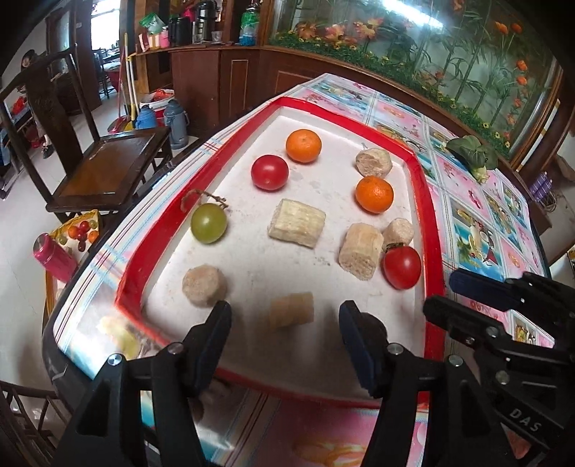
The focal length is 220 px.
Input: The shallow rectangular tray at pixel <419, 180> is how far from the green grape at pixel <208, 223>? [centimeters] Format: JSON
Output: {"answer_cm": 23.1}
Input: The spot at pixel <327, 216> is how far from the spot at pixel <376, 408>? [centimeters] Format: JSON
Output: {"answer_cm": 14.7}
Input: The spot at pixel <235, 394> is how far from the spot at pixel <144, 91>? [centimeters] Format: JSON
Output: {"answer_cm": 209.8}
